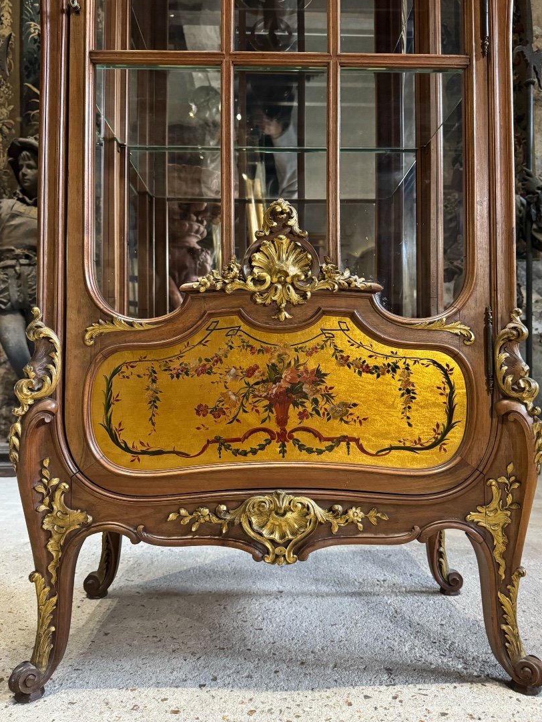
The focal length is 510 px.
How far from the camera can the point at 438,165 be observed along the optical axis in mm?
1013

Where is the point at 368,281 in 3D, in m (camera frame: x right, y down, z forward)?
(0.18, -0.15, 0.95)

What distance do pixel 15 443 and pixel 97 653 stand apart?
1.56 feet

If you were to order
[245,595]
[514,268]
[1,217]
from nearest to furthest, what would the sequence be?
[514,268], [245,595], [1,217]

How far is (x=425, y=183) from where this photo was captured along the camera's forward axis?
1021 millimetres

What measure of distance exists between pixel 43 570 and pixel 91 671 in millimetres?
231

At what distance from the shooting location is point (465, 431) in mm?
936

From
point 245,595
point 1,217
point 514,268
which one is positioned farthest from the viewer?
point 1,217

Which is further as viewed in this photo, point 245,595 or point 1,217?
point 1,217

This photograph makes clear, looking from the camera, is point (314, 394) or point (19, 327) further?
point (19, 327)

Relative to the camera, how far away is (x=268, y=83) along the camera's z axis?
998 mm

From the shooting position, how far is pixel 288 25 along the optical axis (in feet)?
3.27

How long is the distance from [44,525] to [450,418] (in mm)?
761

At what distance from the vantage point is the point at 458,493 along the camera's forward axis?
0.93 meters

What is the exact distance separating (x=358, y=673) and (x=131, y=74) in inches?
48.5

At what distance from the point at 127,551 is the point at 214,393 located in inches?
36.8

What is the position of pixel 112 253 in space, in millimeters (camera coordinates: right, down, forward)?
(-313, -212, 1002)

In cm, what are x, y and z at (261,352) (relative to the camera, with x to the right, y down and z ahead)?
(-2, -2, 94)

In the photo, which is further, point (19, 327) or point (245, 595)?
point (19, 327)

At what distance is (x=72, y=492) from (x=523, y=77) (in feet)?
11.2

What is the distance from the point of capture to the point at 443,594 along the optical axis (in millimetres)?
1314

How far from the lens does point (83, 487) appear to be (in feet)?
3.04

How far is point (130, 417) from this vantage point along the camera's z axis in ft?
3.09
